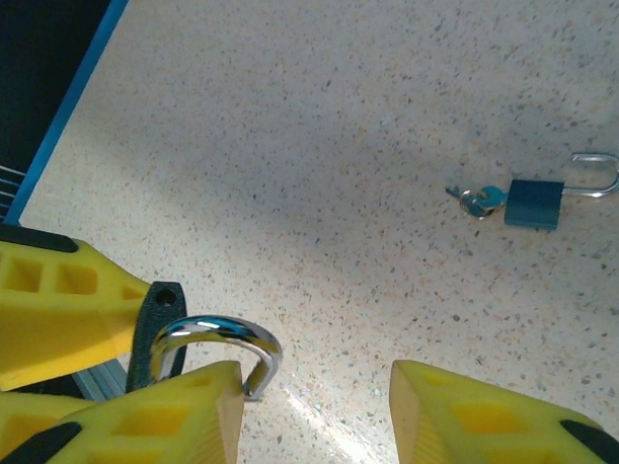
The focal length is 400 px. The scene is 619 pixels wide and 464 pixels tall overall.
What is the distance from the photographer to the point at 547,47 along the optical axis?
22.6 cm

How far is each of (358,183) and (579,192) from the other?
127mm

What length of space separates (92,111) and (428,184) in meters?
0.455

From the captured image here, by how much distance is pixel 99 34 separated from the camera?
56.8 cm

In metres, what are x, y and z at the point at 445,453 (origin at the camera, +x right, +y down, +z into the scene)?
(0.020, 0.033, 0.058)

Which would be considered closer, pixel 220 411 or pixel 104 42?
pixel 220 411

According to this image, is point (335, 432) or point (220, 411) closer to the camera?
point (220, 411)

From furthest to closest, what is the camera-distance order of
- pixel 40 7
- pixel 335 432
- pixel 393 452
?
1. pixel 40 7
2. pixel 335 432
3. pixel 393 452

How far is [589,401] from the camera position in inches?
6.99

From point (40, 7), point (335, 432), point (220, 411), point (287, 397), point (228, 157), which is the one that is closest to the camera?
point (220, 411)

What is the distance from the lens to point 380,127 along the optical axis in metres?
0.272

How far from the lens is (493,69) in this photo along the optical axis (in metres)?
0.239

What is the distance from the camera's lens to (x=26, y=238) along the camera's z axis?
0.112 metres

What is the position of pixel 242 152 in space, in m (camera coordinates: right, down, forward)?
(-0.057, -0.068, 0.338)

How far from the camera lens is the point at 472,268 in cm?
21.8

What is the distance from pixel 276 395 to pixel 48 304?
7.46 inches

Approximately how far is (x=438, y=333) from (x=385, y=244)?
0.203ft

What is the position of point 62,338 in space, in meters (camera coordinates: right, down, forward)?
(-0.069, 0.030, 0.110)

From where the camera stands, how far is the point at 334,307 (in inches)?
10.11

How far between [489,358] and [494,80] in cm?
16.1

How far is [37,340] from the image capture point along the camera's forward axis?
10.8 cm

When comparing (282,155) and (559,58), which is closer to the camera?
(559,58)

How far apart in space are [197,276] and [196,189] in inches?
3.16
